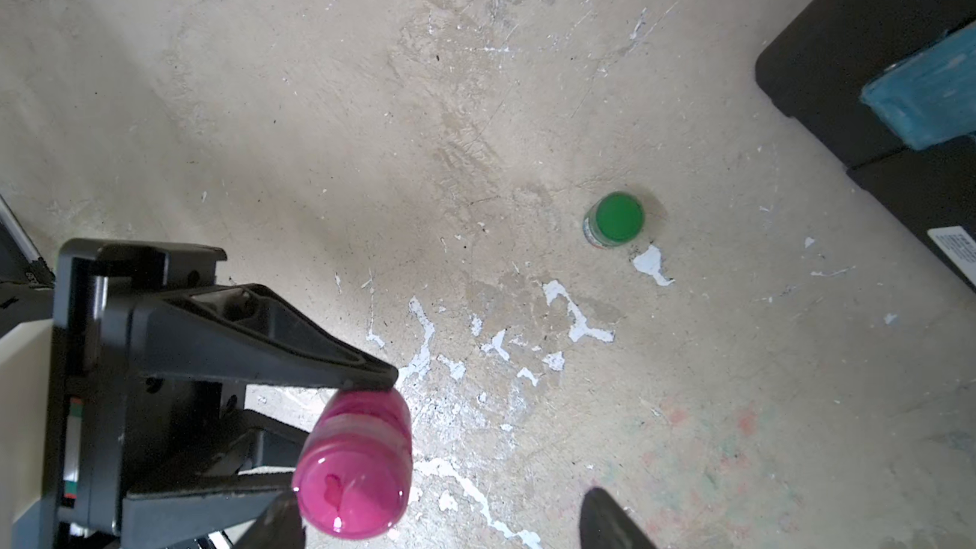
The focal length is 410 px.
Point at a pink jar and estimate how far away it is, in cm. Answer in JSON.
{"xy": [354, 465], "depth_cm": 11.1}
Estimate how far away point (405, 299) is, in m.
0.319
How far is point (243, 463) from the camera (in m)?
0.165
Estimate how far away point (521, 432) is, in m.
0.304
